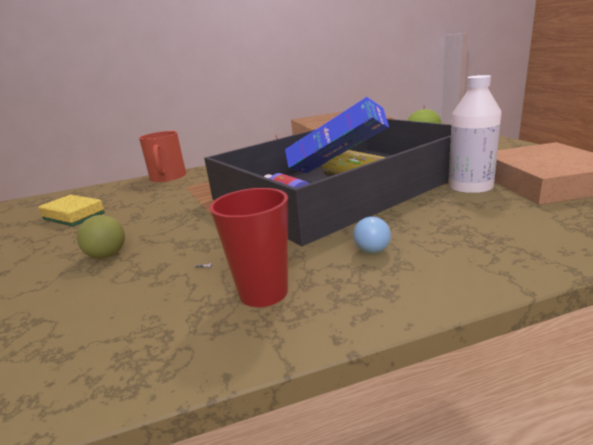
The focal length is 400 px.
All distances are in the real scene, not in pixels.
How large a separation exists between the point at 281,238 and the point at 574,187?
42.7cm

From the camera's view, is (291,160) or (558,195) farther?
(291,160)

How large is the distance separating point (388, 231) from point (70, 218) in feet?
1.654

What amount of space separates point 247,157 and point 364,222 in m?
0.327

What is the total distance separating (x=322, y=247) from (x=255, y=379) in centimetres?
21.4

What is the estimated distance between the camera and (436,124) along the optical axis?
0.713 meters

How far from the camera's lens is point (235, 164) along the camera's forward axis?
27.32 inches

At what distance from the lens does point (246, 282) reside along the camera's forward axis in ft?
1.227

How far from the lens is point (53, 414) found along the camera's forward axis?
29.2 centimetres

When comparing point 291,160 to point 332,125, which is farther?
point 291,160

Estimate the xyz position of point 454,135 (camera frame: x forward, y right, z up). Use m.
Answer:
(0.588, 0.235, 0.129)

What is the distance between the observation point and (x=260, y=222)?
1.124 feet

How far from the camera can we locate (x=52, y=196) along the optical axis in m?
0.816

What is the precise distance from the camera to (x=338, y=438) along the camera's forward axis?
112.9 centimetres

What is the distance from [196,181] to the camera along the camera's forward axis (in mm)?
806

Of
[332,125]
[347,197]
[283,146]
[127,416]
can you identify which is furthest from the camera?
[283,146]

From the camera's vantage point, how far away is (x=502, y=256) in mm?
427

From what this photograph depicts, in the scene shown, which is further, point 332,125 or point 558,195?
point 332,125

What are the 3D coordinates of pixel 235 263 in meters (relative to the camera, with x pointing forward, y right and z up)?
(0.367, -0.056, -0.038)

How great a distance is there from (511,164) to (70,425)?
611 millimetres

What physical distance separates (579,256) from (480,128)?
226mm

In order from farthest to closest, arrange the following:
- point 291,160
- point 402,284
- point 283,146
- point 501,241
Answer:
point 283,146, point 291,160, point 501,241, point 402,284

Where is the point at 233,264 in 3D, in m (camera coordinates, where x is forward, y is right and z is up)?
(0.371, -0.060, -0.040)
